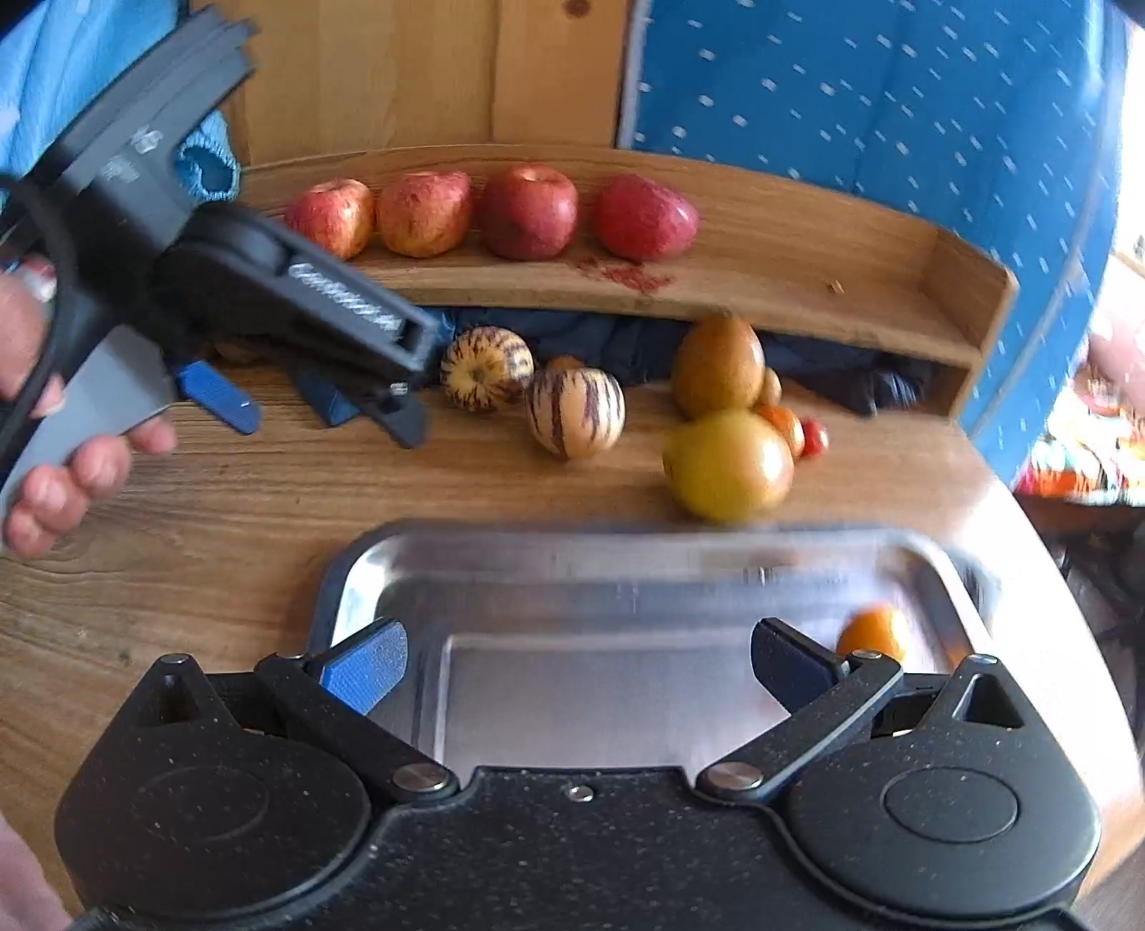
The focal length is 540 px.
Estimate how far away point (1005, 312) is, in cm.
29.1
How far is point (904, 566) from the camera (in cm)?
24.5
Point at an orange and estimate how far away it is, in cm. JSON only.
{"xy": [871, 633], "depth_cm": 19.0}
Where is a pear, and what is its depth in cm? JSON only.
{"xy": [718, 366], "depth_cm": 29.0}
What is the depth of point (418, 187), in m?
0.281
